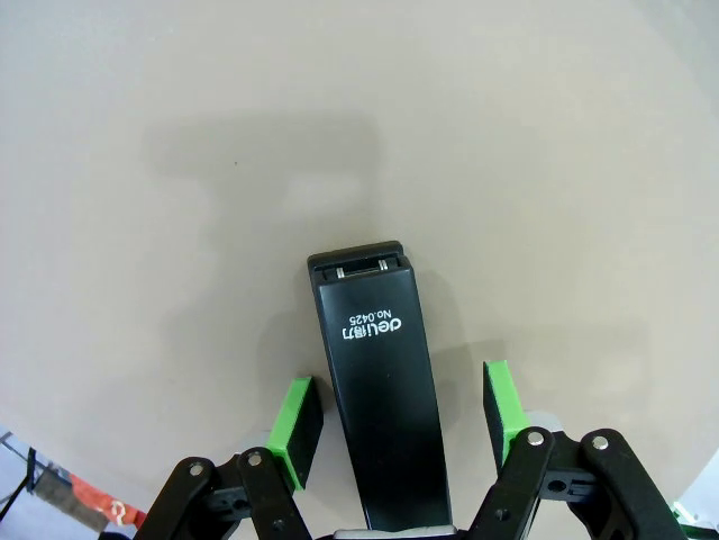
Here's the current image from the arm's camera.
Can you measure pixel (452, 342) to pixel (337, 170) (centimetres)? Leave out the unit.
8
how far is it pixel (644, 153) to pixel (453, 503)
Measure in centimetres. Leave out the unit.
19
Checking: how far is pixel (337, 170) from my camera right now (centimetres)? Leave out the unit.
13
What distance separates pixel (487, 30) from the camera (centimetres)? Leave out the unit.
12
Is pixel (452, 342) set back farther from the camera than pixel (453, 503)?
No.
